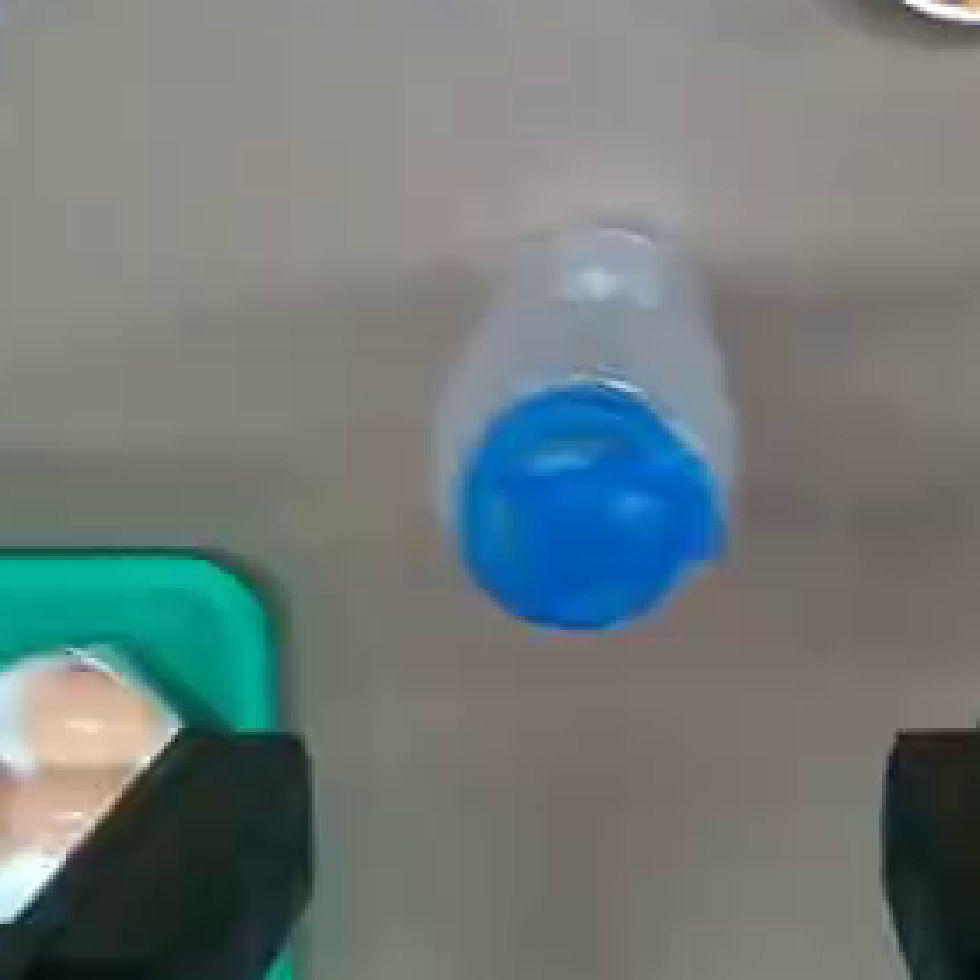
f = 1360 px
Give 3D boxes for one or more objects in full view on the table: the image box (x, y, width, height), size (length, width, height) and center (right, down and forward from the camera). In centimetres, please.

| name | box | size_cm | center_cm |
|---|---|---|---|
| clear bottle with blue cap | [434, 224, 304, 406] | [7.5, 7.2, 25.1] | [3.8, -4.3, 45.1] |

